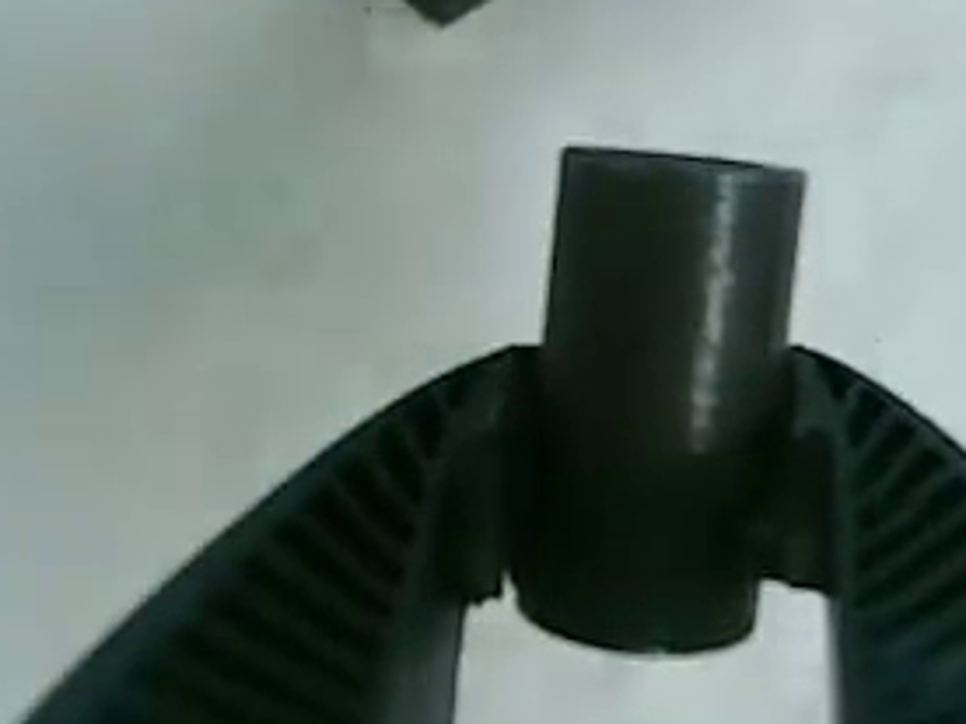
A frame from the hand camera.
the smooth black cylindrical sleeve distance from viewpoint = 5 inches
